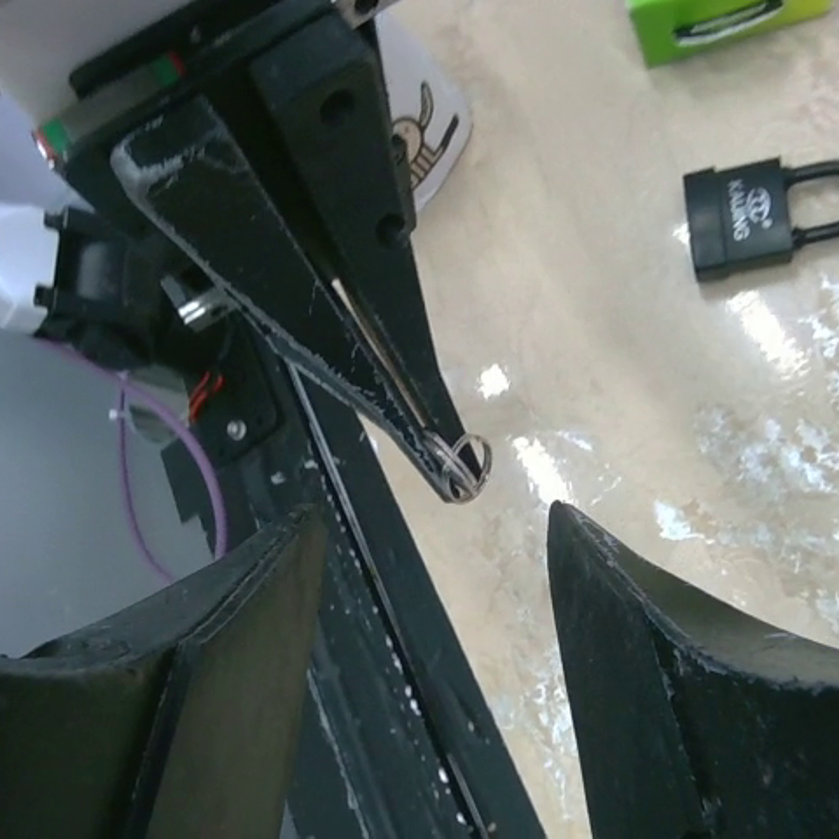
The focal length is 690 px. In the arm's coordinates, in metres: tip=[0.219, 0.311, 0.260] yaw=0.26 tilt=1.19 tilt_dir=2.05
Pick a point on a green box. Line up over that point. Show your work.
Green box: pixel (675, 30)
Spot straight below the gripper: (654, 570)
Error right in the picture ≈ 0.042 m
Error up in the picture ≈ 0.288 m
Picture right, in the arm's axes = (cos(yaw), sin(yaw)) = (cos(0.26), sin(0.26)) = (0.966, 0.257)
Picture up, in the arm's axes = (-sin(yaw), cos(yaw)) = (-0.257, 0.966)
Move = error right × picture right + error up × picture up = 0.042 × (0.966, 0.257) + 0.288 × (-0.257, 0.966) = (-0.033, 0.289) m
New position = tip + move = (0.219, 0.311) + (-0.033, 0.289) = (0.186, 0.600) m
Length of the move = √((-0.033)² + 0.289²) = 0.291 m
Lined up to begin with (within 0.02 m)? 0.291 ≥ 0.02, so no
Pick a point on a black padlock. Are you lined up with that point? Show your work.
Black padlock: pixel (741, 231)
Spot straight below the gripper: (654, 570)
Error right in the picture ≈ 0.062 m
Error up in the picture ≈ 0.163 m
Picture right, in the arm's axes = (cos(yaw), sin(yaw)) = (cos(0.26), sin(0.26)) = (0.966, 0.257)
Picture up, in the arm's axes = (-sin(yaw), cos(yaw)) = (-0.257, 0.966)
Move = error right × picture right + error up × picture up = 0.062 × (0.966, 0.257) + 0.163 × (-0.257, 0.966) = (0.018, 0.173) m
New position = tip + move = (0.219, 0.311) + (0.018, 0.173) = (0.237, 0.484) m
Length of the move = √(0.018² + 0.173²) = 0.174 m
Lined up (within 0.02 m)? 0.174 ≥ 0.02, so no
